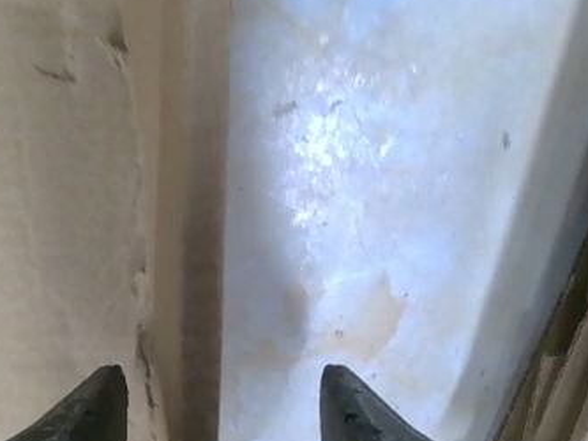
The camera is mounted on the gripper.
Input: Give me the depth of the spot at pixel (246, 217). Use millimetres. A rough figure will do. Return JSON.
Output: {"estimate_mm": 152}
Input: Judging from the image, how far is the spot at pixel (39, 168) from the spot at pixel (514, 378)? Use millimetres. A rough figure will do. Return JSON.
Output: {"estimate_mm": 115}
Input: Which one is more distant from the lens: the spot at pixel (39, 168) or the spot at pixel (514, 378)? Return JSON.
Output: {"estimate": "spot at pixel (514, 378)"}
